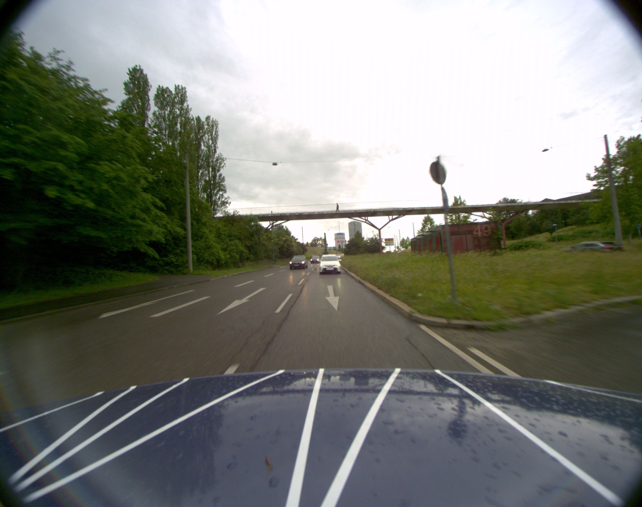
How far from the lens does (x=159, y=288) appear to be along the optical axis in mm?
12169

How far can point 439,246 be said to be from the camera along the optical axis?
61.9ft

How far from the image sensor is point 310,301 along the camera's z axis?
8.12m

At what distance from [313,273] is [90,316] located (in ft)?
47.8

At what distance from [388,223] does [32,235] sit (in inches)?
1417

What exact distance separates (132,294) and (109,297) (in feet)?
2.84

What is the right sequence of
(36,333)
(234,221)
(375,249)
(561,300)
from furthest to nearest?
(375,249) > (234,221) > (36,333) > (561,300)

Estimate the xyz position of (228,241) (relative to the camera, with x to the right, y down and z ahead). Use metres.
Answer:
(-11.31, -1.73, 27.21)

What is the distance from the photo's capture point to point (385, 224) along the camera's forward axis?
36.9m

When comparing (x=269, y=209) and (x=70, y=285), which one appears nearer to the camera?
(x=70, y=285)

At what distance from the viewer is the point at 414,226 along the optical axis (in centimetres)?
7605

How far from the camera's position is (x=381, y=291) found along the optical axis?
339 inches

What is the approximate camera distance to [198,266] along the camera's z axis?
2216 cm

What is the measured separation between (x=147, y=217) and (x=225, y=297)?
640cm

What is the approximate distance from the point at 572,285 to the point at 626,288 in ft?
3.48

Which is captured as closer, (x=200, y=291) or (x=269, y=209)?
(x=200, y=291)

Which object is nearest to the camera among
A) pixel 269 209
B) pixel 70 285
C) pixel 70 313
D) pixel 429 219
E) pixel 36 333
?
pixel 36 333

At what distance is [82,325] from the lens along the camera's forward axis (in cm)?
610

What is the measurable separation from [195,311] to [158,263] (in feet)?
53.8

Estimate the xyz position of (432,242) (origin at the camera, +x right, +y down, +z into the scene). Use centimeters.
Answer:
(1002, -124, 2042)

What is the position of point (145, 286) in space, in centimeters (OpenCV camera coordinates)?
(-1006, 174, 1280)

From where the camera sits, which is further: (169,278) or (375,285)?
(169,278)

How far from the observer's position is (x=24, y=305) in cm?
808
